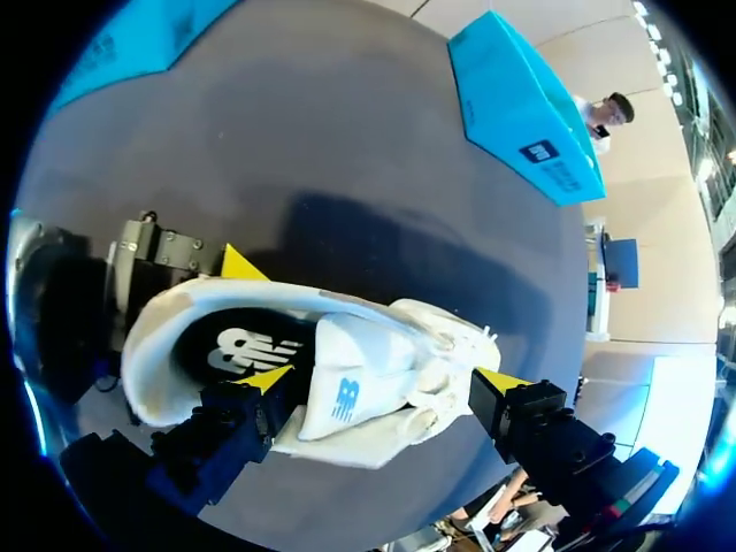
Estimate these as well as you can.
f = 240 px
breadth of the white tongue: 2.2cm
